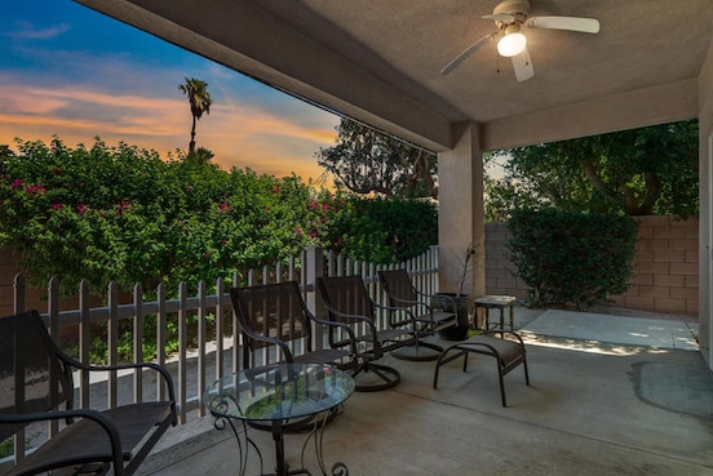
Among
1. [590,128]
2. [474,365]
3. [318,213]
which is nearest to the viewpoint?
[474,365]

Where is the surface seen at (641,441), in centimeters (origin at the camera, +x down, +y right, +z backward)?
(133, 185, -260)

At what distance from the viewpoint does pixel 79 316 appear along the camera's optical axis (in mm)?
2339

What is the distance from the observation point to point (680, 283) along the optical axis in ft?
23.4

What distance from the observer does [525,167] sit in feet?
28.1

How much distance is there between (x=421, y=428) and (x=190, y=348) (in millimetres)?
4111

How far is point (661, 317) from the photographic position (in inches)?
268

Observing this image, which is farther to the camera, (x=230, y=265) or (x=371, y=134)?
(x=371, y=134)

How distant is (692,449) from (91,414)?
332 cm

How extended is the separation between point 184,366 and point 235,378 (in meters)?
0.64

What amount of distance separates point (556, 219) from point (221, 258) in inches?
237

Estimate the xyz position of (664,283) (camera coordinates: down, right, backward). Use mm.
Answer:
(824, 5590, -7295)

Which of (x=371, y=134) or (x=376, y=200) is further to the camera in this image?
(x=371, y=134)

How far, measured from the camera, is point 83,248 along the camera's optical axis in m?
4.53

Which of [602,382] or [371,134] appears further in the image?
[371,134]

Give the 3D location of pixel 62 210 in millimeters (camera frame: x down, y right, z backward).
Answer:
(-299, -3250, -4309)

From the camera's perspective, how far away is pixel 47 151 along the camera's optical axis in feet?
14.5

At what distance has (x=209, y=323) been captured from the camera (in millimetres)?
5684

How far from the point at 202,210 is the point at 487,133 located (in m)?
4.36

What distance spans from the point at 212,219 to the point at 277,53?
284cm

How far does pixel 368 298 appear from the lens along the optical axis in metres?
4.06

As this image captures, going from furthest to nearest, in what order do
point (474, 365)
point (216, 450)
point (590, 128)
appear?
point (590, 128), point (474, 365), point (216, 450)

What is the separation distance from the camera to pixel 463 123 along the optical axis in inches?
233
